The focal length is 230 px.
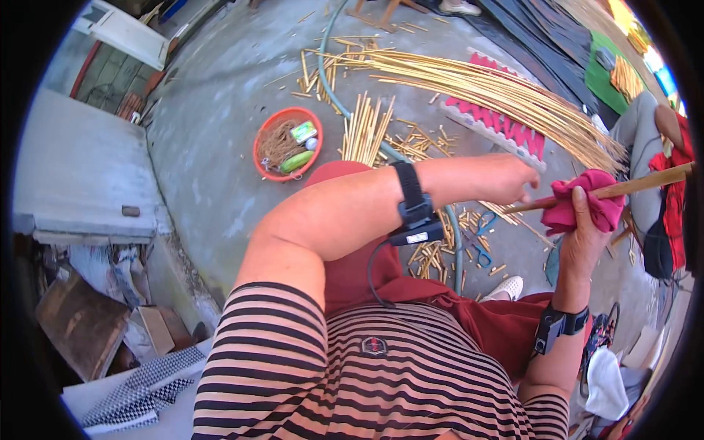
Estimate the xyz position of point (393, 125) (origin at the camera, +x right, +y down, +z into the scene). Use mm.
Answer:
(126, -331, 739)

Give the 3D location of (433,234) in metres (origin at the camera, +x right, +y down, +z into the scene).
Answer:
(0.094, 0.018, 0.266)

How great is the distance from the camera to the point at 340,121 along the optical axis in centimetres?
77.1

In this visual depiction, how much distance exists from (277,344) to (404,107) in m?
0.810

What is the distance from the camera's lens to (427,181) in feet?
0.704

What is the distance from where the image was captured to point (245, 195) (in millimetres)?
855

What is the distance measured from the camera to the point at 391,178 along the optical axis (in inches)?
8.81

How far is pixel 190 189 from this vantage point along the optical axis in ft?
3.159

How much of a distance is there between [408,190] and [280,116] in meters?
0.691

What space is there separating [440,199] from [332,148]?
62.3 cm

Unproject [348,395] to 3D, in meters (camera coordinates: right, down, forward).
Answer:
(-0.007, 0.137, 0.136)

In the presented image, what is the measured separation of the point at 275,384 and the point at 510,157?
33.2cm

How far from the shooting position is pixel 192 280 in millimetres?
832

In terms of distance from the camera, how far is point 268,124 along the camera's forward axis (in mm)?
732

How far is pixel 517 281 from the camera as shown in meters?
0.605

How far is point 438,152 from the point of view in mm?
685

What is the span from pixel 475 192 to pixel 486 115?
32.1 centimetres
